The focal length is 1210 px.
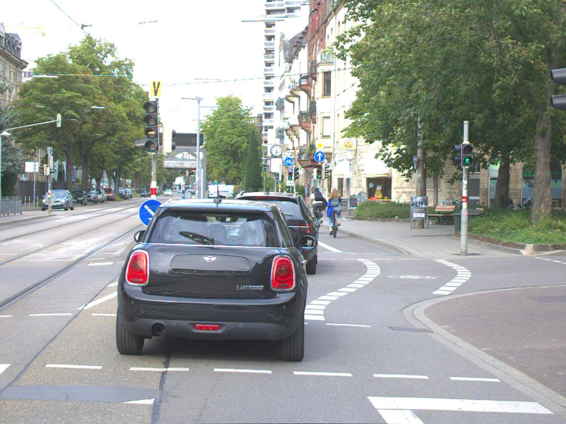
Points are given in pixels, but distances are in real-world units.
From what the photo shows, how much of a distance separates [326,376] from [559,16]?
928 inches

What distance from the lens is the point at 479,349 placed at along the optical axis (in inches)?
499

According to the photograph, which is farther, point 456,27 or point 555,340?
point 456,27

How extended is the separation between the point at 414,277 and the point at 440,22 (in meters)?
12.1

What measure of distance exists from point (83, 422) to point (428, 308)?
32.1 feet

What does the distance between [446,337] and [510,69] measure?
2096 cm

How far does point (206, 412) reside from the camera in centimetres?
833

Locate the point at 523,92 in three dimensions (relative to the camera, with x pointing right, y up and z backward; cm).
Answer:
(659, 327, -3327)

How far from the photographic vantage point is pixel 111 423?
791 centimetres

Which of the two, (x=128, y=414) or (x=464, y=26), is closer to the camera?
(x=128, y=414)

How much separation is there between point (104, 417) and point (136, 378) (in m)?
1.60

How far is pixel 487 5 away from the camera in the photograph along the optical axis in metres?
31.1

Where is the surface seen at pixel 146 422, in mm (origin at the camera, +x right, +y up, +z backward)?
(-902, -1385, -8035)

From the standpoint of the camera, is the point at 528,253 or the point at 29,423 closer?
the point at 29,423

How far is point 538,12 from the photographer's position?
3118cm

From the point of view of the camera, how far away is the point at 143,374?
9.95 meters

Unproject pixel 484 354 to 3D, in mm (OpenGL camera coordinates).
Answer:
(2035, -1433, -12208)

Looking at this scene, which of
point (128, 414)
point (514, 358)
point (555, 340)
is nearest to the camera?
point (128, 414)

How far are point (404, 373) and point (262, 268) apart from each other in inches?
66.7

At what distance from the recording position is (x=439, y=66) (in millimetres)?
34037

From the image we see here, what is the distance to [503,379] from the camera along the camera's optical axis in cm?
1065

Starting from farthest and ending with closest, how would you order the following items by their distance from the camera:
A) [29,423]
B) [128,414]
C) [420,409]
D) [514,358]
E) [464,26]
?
[464,26] → [514,358] → [420,409] → [128,414] → [29,423]

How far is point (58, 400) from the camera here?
8683 mm
